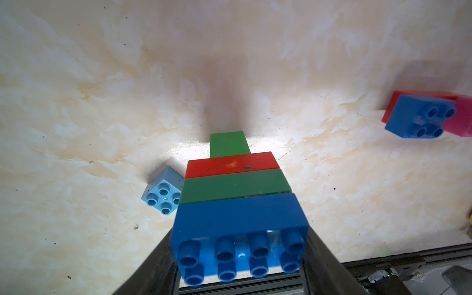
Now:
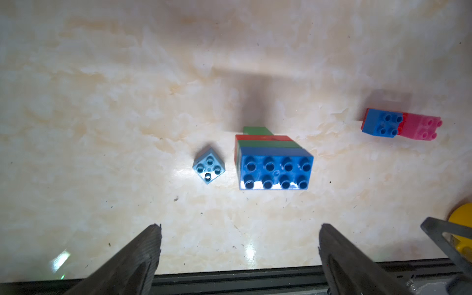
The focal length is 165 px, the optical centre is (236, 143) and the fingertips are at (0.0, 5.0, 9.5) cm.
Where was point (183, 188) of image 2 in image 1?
[142, 215]
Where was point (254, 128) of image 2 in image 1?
[224, 136]
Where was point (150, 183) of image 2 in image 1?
[96, 214]
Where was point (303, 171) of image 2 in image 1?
[289, 251]
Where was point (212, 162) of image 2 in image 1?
[168, 191]
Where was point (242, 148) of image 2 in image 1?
[178, 218]
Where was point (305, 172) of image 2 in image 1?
[294, 251]
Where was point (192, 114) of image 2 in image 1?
[128, 125]
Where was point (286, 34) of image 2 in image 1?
out of view
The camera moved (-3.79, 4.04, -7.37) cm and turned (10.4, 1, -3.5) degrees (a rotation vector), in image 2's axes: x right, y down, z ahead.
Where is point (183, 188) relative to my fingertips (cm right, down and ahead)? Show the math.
Same point in image 1: (142, 215)
Lens distortion: small
Without the rotation = (142, 215) rotated by (-10.4, -1, 3.5) degrees = (123, 248)
Disparity in x = 123 - 183 = -60 px
Pixels from centre = 123 - 236 = -113 px
Depth = (focal length * move right - pixels from centre * move ahead) / disparity = (165 * (-3.79) - (-113) * (-7.37)) / (-60) = (-625.35 - 832.81) / (-60) = -1458.16 / (-60) = 24.3 cm
Right of the camera: about -7.9 cm
Down from the camera: about 6.3 cm
Offset = (right, down, depth) - fingertips = (-7.9, 6.3, 24.3) - (0.0, 5.0, 9.5) = (-7.9, 1.3, 14.8) cm
Would the fingertips close on that exact spot? no
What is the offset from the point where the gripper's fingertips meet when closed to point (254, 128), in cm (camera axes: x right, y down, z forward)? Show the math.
Same point in image 1: (224, 136)
Lens distortion: small
Without the rotation = (224, 136) rotated by (-10.4, -1, 3.5) degrees = (221, 165)
Disparity in y = 165 - 128 = 37 px
Pixels from centre = 165 - 143 = 22 px
Depth = (focal length * move down - pixels from centre * move ahead) / disparity = (165 * 4.04 - 22 * (-7.37)) / 37 = (666.6 - (-162.14)) / 37 = 828.74 / 37 = 22.4 cm
Right of the camera: about 2.3 cm
Down from the camera: about -1.9 cm
Offset = (right, down, depth) - fingertips = (2.3, -1.9, 22.4) - (0.0, 5.0, 9.5) = (2.3, -6.9, 12.9) cm
Would the fingertips close on that exact spot? no
